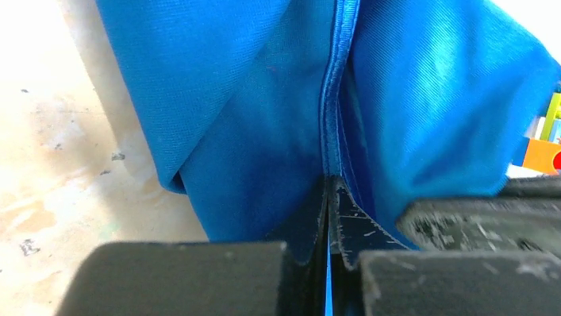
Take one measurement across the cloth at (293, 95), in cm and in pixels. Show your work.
Real size: about 12.4 cm
Opposite edges: (131, 95), (549, 95)
Apparent size = 549 - 131 = 418 px
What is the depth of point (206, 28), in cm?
8.6
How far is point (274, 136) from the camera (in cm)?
11.3
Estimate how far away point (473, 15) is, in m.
0.110
